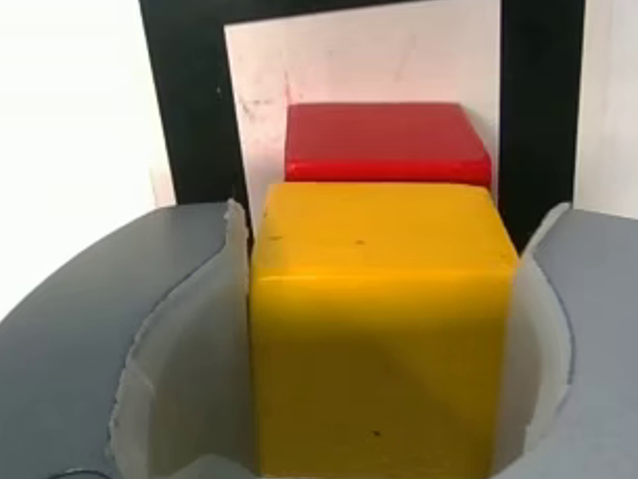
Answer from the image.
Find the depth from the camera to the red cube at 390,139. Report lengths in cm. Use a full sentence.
From where the picture was taken, the red cube at 390,139 is about 16.9 cm away.
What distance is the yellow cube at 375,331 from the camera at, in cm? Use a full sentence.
The distance between the lens and the yellow cube at 375,331 is 11.6 cm.
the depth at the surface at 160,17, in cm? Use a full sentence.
The camera is separated from the surface at 160,17 by 18.4 cm.
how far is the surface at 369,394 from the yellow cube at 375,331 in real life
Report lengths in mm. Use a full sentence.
The surface at 369,394 lies at a distance from the yellow cube at 375,331 of about 10 mm.
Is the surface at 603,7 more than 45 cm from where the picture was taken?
no
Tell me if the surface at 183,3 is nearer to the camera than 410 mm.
yes
